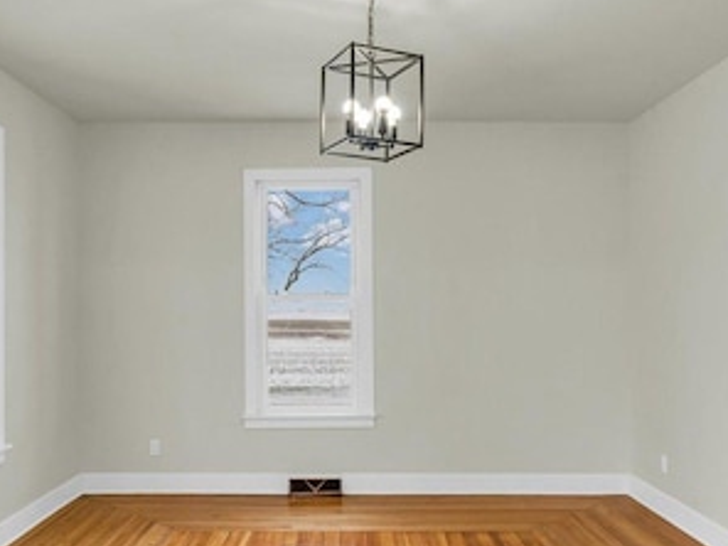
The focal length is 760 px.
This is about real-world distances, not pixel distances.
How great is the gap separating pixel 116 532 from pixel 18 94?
2690mm

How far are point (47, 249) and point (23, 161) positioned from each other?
0.63 meters

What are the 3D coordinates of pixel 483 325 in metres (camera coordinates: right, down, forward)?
(0.86, 0.39, 5.54)

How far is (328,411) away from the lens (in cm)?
550

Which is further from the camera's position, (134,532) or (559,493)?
(559,493)

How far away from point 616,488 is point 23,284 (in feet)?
14.0

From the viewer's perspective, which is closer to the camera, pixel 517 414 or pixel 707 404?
pixel 707 404

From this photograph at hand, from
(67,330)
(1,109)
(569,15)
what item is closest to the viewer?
(569,15)

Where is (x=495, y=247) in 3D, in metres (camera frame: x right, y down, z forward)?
(0.96, -0.18, 5.57)

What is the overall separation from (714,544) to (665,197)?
2.15 m

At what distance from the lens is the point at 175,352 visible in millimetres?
5454

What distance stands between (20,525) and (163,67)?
2812mm

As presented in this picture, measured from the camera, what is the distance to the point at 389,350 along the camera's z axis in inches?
216

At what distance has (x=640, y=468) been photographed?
17.5 ft

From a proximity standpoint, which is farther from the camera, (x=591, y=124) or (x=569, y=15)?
(x=591, y=124)

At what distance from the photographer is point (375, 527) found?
4.59 m

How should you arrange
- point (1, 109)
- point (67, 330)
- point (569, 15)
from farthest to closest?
point (67, 330) → point (1, 109) → point (569, 15)

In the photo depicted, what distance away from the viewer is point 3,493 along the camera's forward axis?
13.9ft

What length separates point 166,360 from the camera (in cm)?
545

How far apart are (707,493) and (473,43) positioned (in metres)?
2.85

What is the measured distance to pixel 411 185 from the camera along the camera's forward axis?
18.2 feet

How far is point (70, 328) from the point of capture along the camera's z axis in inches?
209

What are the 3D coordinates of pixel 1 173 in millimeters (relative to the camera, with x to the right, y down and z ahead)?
(-2057, -558, 4277)
